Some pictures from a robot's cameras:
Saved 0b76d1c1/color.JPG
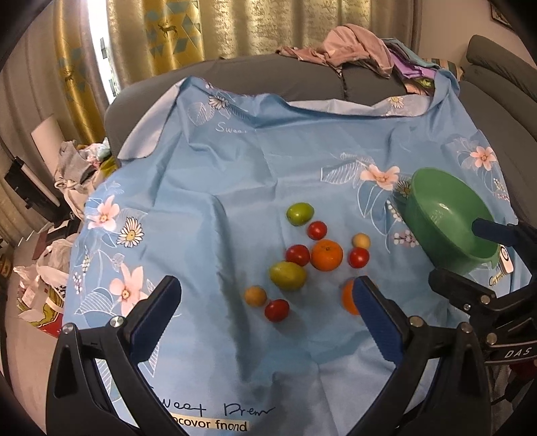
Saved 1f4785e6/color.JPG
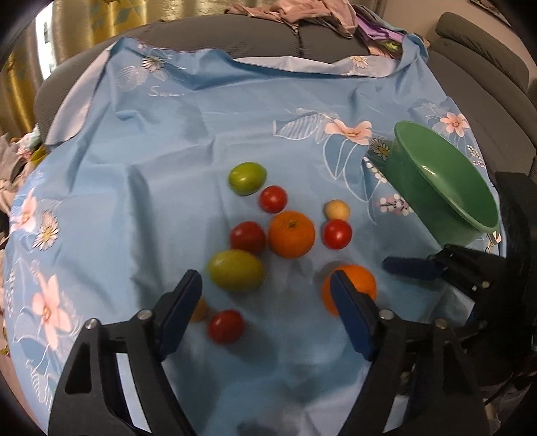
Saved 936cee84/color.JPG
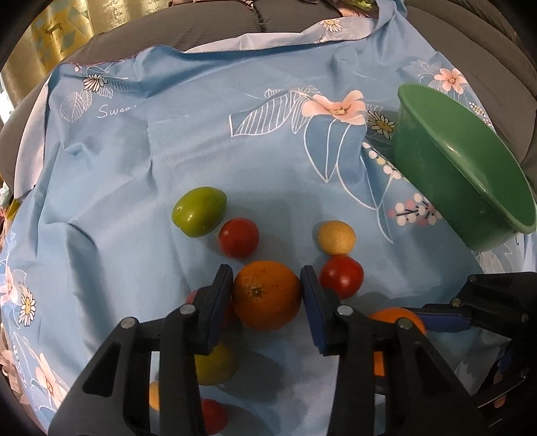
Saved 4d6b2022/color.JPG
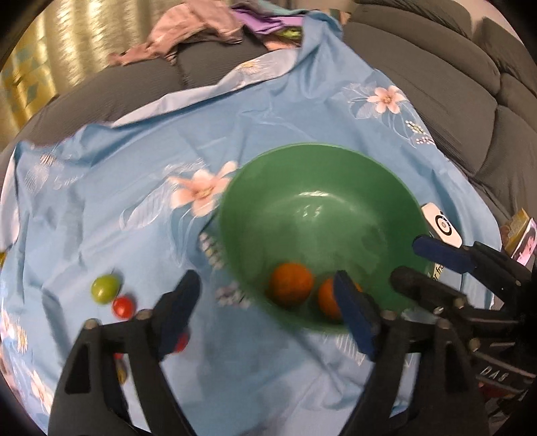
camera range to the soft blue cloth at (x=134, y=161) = 333 millimetres
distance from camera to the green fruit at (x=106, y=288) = 173 millimetres
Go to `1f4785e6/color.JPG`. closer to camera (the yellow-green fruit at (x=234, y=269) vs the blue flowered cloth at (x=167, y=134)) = The yellow-green fruit
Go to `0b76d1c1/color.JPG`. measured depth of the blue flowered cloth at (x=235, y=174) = 351 millimetres
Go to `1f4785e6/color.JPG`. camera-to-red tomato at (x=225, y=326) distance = 130 millimetres
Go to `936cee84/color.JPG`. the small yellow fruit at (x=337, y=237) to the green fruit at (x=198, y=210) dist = 95 millimetres
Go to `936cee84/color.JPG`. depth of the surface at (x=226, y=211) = 161 millimetres
